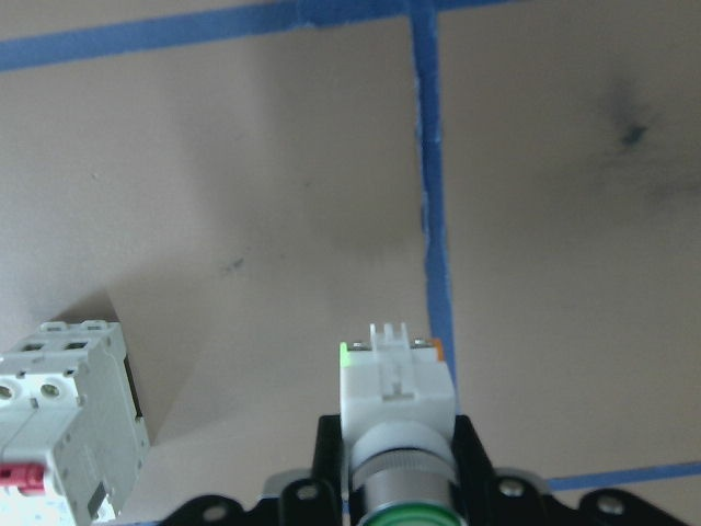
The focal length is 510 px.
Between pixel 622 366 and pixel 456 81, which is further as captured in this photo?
pixel 622 366

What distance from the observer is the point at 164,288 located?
21.9 centimetres

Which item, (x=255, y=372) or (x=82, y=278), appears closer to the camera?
(x=82, y=278)

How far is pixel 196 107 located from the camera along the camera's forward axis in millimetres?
189

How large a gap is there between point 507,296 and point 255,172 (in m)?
0.120

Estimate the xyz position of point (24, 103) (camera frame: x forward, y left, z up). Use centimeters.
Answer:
(18.8, 12.4, 5.8)

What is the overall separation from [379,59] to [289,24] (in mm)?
34

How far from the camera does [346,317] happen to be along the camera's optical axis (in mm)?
226

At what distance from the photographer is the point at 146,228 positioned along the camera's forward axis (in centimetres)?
20.8

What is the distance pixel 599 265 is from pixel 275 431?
0.170 m

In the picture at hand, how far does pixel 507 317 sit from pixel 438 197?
65 mm

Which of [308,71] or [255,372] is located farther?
[255,372]

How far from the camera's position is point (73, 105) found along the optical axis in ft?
0.618

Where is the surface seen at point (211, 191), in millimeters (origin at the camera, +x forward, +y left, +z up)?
(202, 58, 27)

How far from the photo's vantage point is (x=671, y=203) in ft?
0.678

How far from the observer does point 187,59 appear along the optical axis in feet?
0.599

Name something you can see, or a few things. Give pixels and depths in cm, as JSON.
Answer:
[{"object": "button", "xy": [394, 388], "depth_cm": 13.2}, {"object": "white circuit breaker", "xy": [66, 421], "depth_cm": 18.5}]

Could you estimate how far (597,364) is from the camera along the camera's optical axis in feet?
0.781
